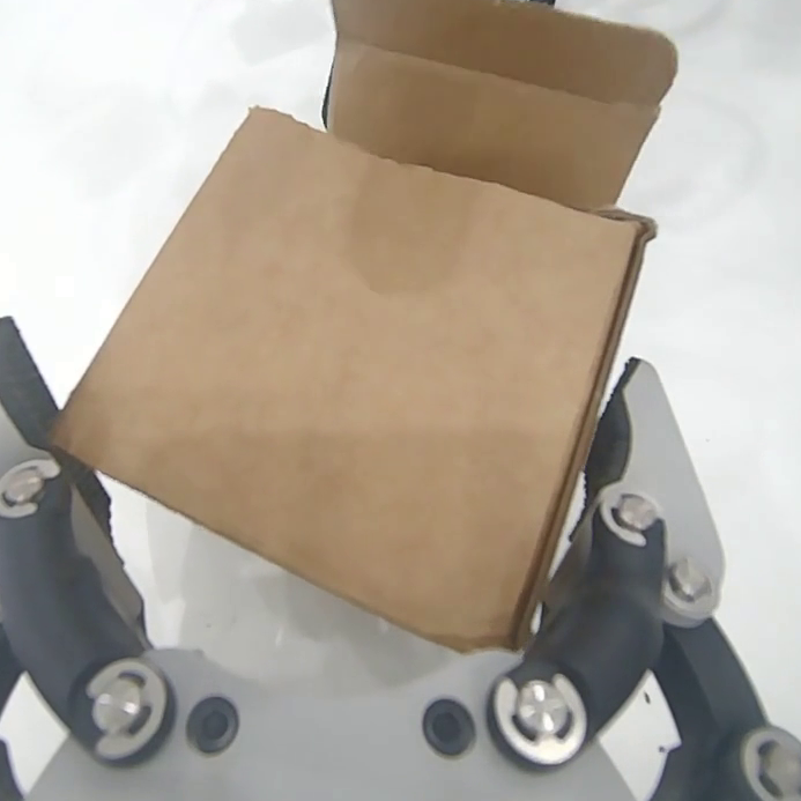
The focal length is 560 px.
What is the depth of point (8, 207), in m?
0.221
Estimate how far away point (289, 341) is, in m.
0.097
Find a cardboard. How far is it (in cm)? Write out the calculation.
Pixel: (356, 366)
Opposite edges: (183, 214), (612, 360)
Size in the image = sqrt((612 - 183)^2 + (360 - 214)^2) = 453 px
Physical size: about 8.3 cm
Depth = focal length * physical size / size in the image = 560 * 8.3 / 453 = 10.3 cm
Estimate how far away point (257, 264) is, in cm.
10.4
